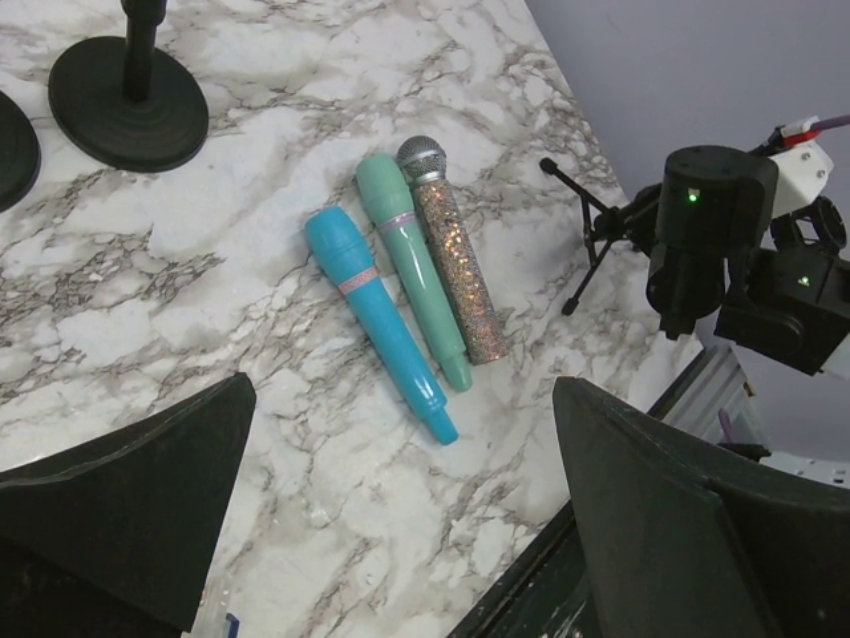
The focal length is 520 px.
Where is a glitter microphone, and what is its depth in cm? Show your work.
Location: (456, 271)
Edge pixels: (414, 137), (491, 360)
Apparent span = sqrt((491 - 414)^2 + (360 - 137)^2) = 236 px
Physical span: about 23.0 cm
Distance from the camera = focal length * physical span / apparent span = 520 * 23.0 / 236 = 50.7 cm
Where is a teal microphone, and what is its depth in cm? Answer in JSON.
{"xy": [412, 271], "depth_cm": 48.6}
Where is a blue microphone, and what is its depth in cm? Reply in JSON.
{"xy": [375, 326], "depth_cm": 45.3}
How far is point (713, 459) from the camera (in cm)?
8.6
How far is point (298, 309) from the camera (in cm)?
44.7
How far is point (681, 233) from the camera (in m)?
0.375
